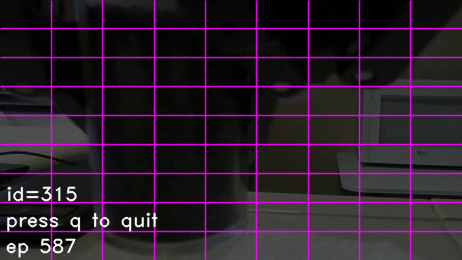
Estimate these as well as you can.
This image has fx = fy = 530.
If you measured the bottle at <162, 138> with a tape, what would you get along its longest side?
About 5.8 cm.
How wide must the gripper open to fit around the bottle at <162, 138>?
About 4.1 cm.
